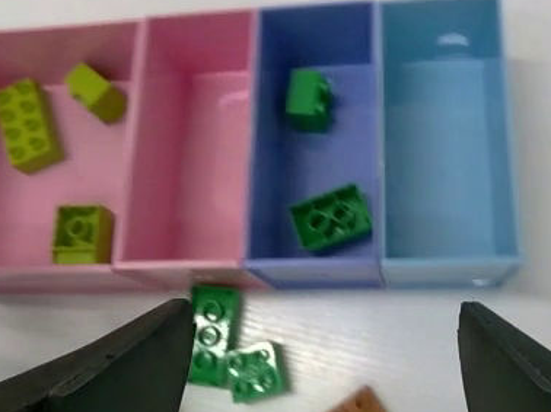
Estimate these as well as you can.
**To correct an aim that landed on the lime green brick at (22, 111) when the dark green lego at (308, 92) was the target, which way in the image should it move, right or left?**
right

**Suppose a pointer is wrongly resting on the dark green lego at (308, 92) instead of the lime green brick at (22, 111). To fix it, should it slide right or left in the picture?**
left

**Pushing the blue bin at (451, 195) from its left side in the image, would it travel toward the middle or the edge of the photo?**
the edge

